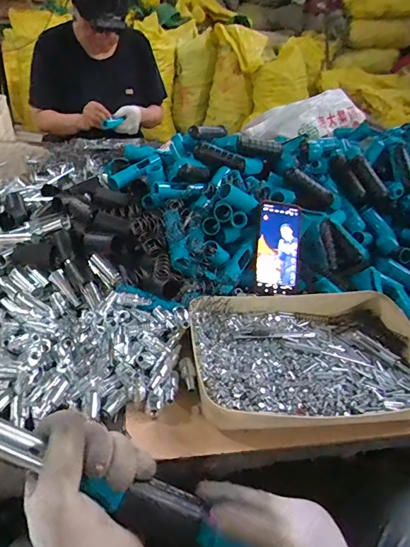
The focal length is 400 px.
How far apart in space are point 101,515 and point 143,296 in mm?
366

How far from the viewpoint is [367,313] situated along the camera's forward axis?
66.0 centimetres

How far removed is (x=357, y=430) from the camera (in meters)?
0.485

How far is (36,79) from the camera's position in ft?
4.770

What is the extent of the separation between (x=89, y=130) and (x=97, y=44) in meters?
0.281

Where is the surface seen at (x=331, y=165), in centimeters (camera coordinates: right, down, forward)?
(26.1, -22.3, 82.7)

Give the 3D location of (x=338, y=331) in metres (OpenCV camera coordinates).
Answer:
(0.215, 0.093, 0.649)

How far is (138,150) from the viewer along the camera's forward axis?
85.2 cm

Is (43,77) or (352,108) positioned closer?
(43,77)

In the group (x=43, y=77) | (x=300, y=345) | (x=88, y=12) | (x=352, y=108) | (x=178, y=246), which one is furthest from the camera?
(x=352, y=108)

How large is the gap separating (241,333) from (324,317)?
0.508 ft

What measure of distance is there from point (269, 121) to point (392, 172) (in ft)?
2.890

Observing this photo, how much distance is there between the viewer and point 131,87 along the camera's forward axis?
4.815 ft

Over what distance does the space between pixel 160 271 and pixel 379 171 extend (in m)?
0.524

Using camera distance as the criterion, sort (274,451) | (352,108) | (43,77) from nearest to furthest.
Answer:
(274,451) < (43,77) < (352,108)

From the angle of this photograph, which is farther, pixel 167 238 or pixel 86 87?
pixel 86 87

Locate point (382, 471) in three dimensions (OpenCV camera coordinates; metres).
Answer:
(0.276, 0.307, 0.626)

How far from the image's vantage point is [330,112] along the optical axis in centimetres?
159.9

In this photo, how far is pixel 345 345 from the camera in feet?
2.029

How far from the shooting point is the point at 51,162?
1.114 meters

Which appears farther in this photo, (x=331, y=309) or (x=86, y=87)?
(x=86, y=87)

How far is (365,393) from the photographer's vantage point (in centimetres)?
52.2

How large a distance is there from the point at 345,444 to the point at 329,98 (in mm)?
1409
